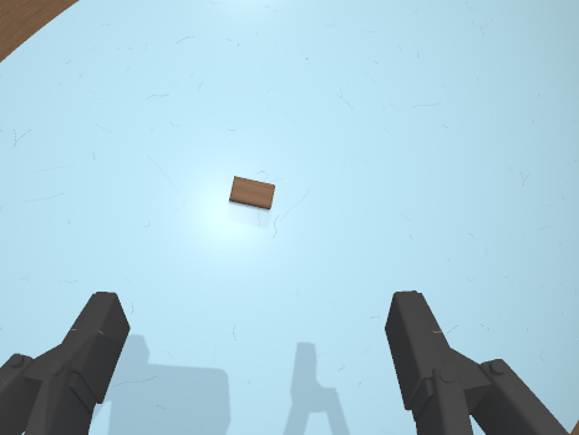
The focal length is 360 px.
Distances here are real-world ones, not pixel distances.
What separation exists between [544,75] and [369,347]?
0.392m

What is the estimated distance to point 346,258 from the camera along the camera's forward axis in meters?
0.267

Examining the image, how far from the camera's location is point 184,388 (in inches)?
9.07

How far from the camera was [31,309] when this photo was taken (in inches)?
8.41

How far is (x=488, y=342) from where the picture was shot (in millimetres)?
285

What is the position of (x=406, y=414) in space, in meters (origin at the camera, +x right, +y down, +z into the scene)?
(0.099, 0.163, 0.260)

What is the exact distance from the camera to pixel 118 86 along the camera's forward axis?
0.817ft

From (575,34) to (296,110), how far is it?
51.3 centimetres

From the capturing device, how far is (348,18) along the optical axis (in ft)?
0.983

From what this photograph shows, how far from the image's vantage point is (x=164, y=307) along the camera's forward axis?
236 millimetres

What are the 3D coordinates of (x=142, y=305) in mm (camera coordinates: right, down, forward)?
(-102, 62, 233)

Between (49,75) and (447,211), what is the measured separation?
1.171 ft

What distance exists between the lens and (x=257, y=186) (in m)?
0.250
